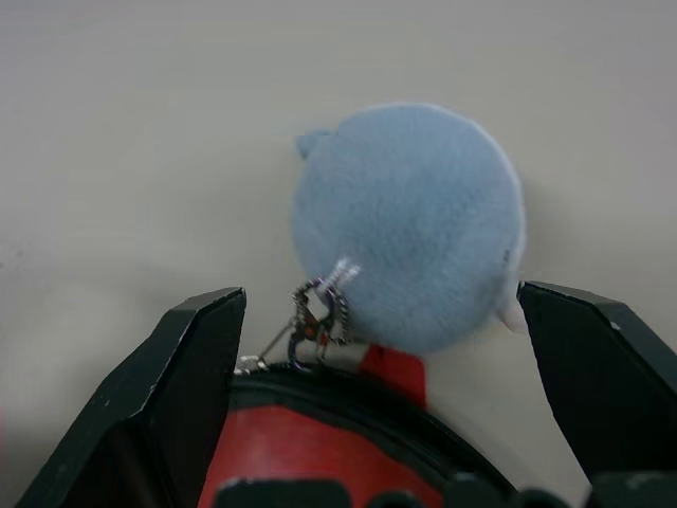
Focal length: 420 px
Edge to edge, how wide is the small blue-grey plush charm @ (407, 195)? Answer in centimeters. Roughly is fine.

7 centimeters

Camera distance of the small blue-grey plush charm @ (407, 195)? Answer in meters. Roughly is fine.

0.12 meters

